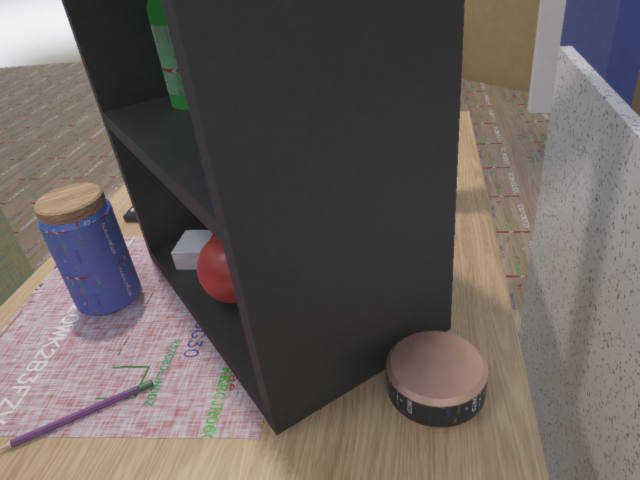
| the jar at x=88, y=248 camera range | 54.5 cm |
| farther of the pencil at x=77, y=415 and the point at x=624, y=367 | the point at x=624, y=367 |
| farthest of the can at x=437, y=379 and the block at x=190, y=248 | the block |
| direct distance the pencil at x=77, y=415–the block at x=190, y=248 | 21.9 cm |
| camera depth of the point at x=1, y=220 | 168.6 cm |
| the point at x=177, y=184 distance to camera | 39.6 cm |
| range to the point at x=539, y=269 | 109.2 cm |
